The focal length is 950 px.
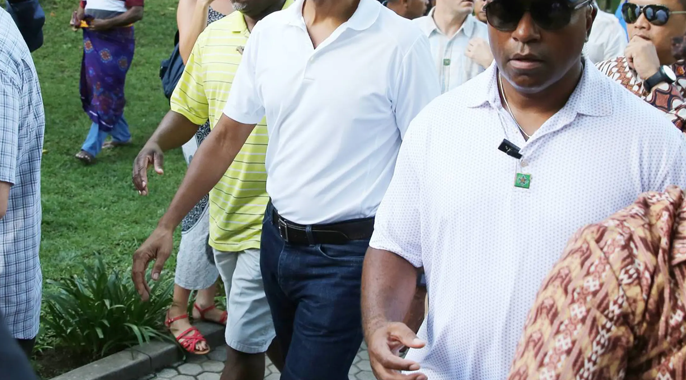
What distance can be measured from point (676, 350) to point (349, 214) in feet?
6.83

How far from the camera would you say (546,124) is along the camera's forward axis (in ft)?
8.29

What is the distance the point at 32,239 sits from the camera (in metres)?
3.54

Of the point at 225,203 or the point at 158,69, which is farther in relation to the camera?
the point at 158,69

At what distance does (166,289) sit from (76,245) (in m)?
1.56

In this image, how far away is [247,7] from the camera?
4.80 metres

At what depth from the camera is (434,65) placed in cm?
376

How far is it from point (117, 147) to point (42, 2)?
476cm

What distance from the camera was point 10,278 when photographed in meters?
3.46

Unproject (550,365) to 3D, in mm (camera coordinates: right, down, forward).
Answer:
(368, 310, 1695)

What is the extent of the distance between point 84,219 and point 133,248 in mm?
824

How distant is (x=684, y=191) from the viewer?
2072mm

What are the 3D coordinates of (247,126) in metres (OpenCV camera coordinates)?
(-0.40, -0.27, 4.02)

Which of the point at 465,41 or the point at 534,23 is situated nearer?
the point at 534,23

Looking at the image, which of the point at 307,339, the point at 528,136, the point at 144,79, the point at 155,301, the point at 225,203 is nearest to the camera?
the point at 528,136

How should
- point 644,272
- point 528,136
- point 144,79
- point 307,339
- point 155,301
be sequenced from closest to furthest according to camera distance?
point 644,272 → point 528,136 → point 307,339 → point 155,301 → point 144,79

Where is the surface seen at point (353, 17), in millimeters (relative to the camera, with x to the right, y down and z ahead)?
(40, -684, 3764)

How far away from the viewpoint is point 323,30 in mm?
3861

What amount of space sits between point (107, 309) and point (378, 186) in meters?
2.50

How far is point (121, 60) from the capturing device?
32.3 ft

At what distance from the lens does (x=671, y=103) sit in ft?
12.8

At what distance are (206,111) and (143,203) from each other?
13.0 feet

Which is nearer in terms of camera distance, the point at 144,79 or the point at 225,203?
the point at 225,203
